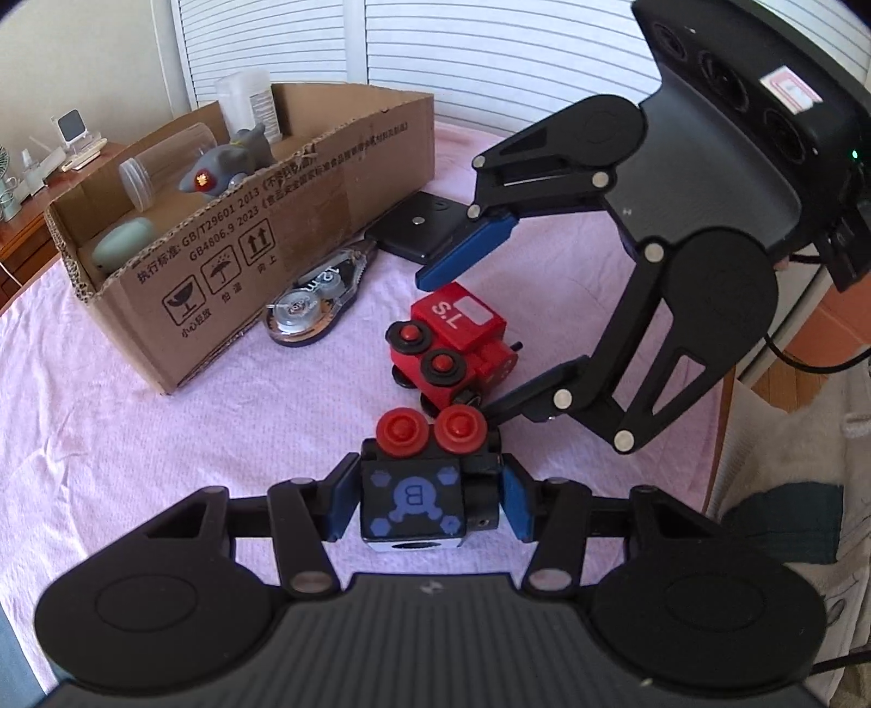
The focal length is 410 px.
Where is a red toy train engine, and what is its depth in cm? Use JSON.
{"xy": [449, 352], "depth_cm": 16.4}
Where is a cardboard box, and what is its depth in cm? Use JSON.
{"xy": [355, 153], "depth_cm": 21.2}
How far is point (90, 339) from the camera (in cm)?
20.7
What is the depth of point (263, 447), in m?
0.171
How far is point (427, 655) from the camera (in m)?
0.044
